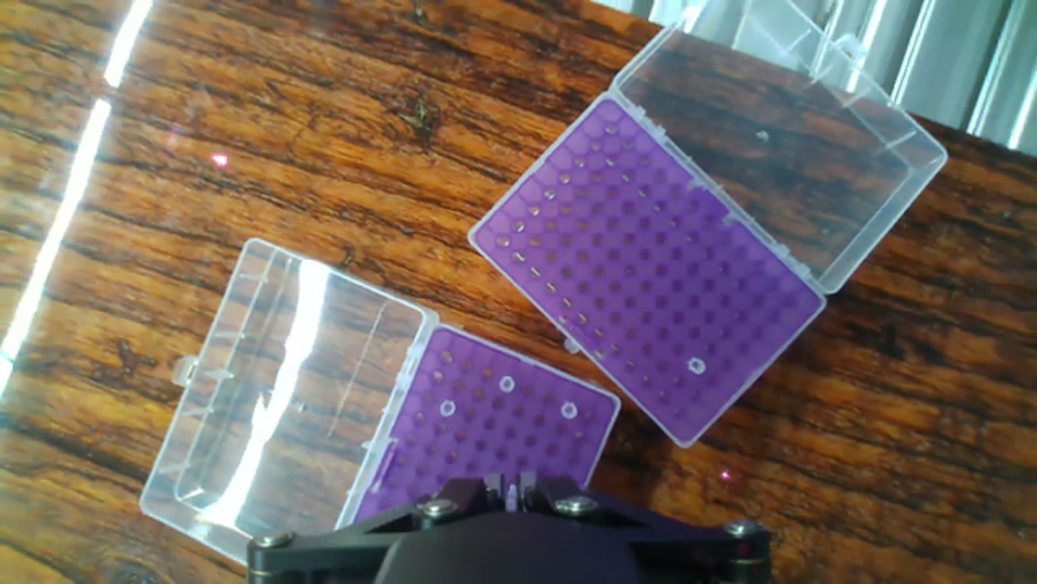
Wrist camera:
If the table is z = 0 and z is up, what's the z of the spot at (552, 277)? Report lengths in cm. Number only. 4.4
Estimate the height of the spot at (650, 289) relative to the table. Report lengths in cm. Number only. 4.4
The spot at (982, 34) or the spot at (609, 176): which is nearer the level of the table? spot at (982, 34)
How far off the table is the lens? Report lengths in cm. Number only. 33.4
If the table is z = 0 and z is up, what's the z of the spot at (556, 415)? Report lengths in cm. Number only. 4.5
